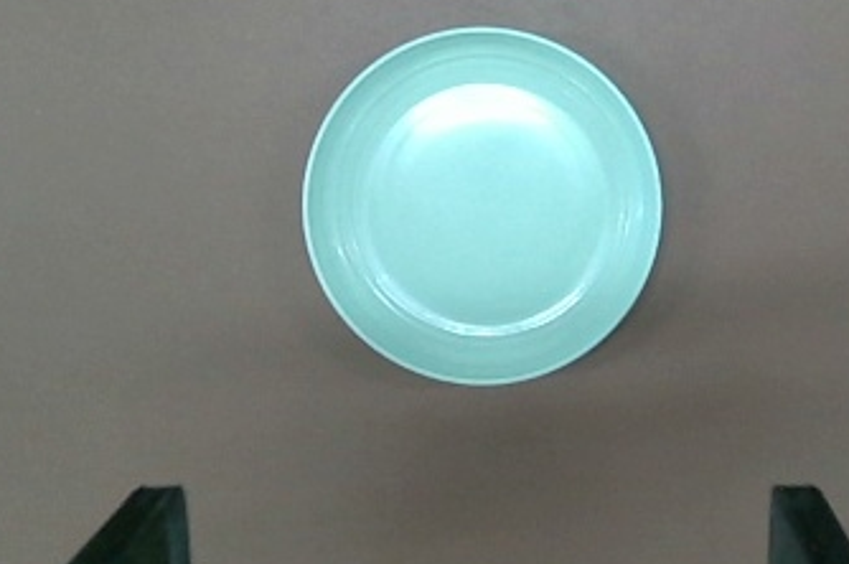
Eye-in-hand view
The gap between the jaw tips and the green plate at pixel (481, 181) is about 0.402 m.
